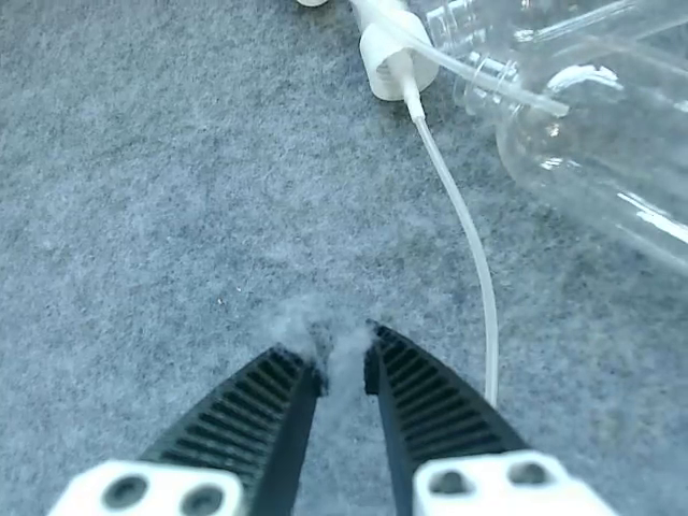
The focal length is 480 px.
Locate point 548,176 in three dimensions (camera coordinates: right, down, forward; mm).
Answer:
(60, -23, 144)

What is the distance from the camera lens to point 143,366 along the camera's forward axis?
0.597 feet

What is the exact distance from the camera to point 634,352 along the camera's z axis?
127mm

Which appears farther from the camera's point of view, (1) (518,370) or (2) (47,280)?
(2) (47,280)

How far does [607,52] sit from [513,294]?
0.255 ft

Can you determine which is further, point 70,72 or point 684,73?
point 70,72

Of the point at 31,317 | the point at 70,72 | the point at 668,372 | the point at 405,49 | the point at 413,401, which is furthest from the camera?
the point at 70,72

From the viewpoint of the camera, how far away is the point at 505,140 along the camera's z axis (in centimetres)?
15.0

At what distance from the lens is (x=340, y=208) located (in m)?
0.167

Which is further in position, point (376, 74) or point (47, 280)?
point (47, 280)

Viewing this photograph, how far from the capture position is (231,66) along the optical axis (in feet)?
0.649

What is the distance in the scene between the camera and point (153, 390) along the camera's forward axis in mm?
178

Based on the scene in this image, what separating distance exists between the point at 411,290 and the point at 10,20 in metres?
0.271

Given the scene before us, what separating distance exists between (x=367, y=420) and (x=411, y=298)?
0.130ft

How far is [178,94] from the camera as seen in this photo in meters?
0.205

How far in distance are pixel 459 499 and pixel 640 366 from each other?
8.1 centimetres

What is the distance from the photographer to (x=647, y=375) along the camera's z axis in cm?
12.5

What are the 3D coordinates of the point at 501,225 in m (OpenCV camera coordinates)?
(0.047, -0.009, 0.146)

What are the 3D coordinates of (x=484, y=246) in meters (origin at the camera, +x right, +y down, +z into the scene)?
(0.042, -0.003, 0.146)

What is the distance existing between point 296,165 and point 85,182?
0.103 metres

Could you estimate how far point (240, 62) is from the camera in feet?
0.645

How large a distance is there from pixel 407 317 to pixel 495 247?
0.034m

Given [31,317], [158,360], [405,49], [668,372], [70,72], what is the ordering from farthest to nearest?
1. [70,72]
2. [31,317]
3. [158,360]
4. [405,49]
5. [668,372]
